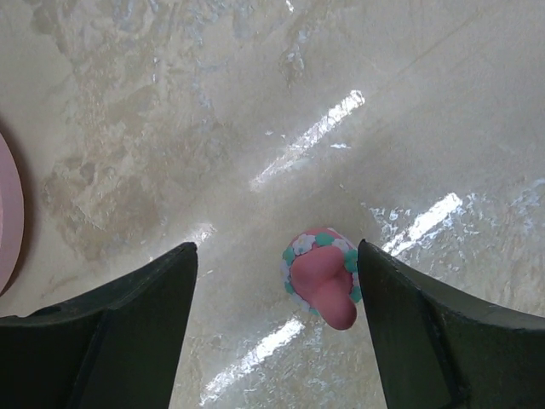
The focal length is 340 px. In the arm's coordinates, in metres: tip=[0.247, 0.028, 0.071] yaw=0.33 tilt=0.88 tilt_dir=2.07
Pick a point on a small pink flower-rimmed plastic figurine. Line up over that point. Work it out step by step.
Small pink flower-rimmed plastic figurine: at (322, 277)
Going straight down, the gripper lands at: (282, 245)
Offset right in the image ≈ 0.020 m
Offset up in the image ≈ -0.012 m
Image right, in the arm's axes = (cos(yaw), sin(yaw)) = (cos(0.33), sin(0.33)) = (0.946, 0.324)
Image up, in the arm's axes = (-sin(yaw), cos(yaw)) = (-0.324, 0.946)
Move = offset right × image right + offset up × image up = 0.020 × (0.946, 0.324) + (-0.012) × (-0.324, 0.946) = (0.023, -0.005) m
Goal = tip + move = (0.247, 0.028) + (0.023, -0.005) = (0.270, 0.023) m
Length of the move = √(0.023² + (-0.005)²) = 0.024 m
Lined up to begin with (within 0.02 m)? 0.024 ≥ 0.02, so no
